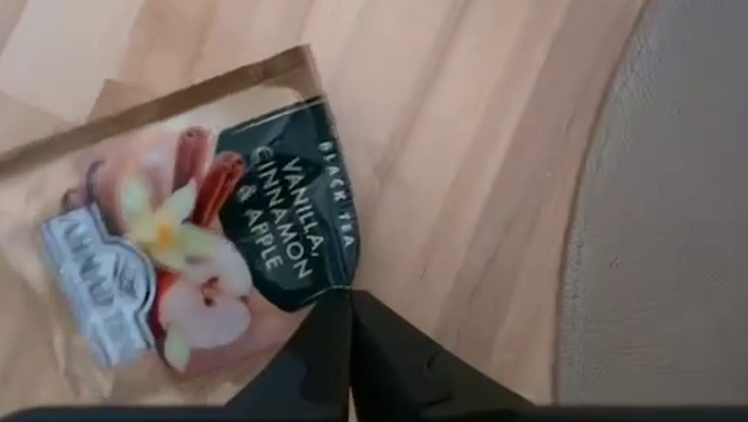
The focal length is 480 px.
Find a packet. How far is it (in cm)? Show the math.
Location: (172, 216)
Edges: (37, 293), (348, 181)
Size in pixels = sqrt((348 - 37)**2 + (293 - 181)**2) = 331 px
Real size ~ 6.8 cm
Distance = focal length * real size / size in pixels = 480 * 6.8 / 331 = 9.9 cm
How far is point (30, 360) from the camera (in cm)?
10.2
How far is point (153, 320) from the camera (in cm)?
9.8
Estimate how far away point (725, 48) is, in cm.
11.8
